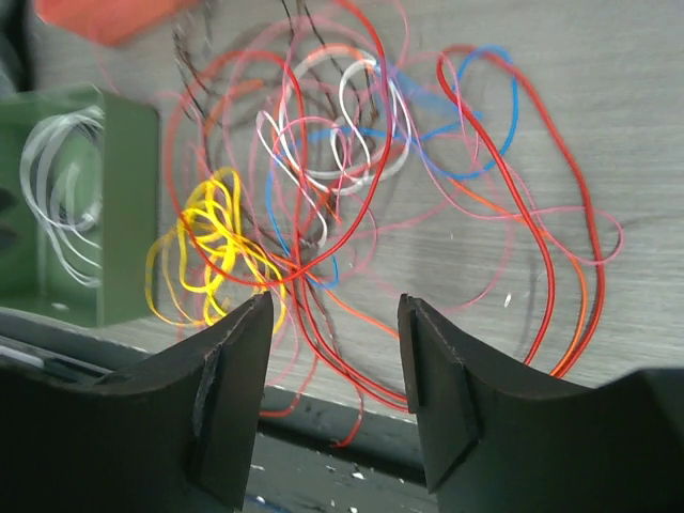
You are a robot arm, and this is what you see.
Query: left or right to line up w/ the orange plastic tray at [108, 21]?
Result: Left
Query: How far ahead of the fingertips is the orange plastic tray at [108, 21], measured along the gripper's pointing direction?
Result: 0.301 m
